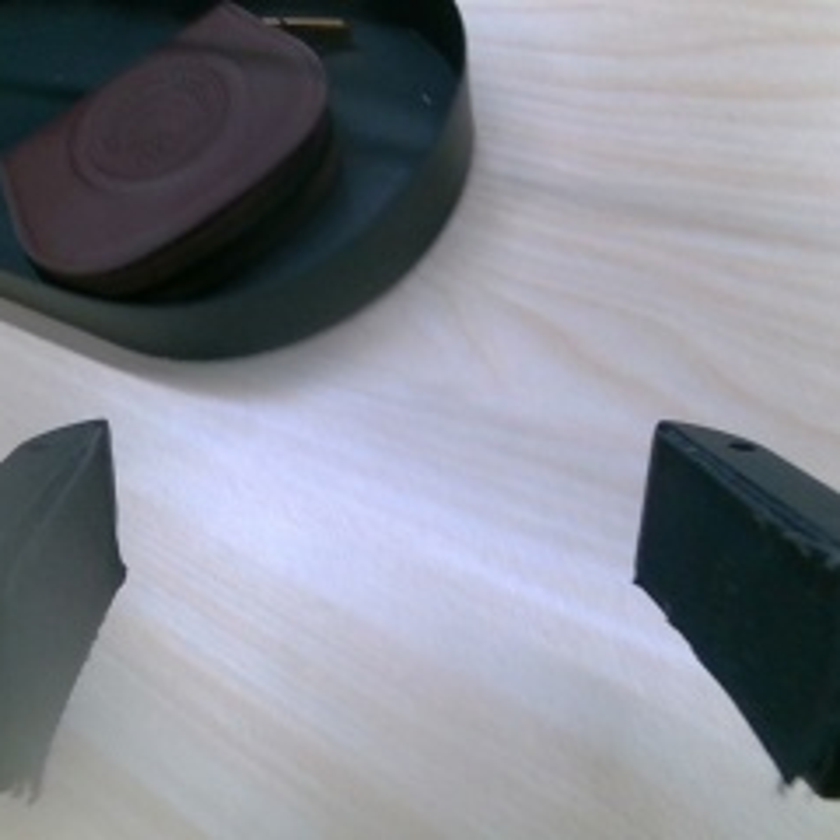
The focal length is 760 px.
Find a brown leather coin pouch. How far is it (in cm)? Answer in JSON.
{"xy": [155, 183], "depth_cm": 22.6}
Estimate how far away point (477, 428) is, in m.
0.195
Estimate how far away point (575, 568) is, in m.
0.174
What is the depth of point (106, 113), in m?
0.246
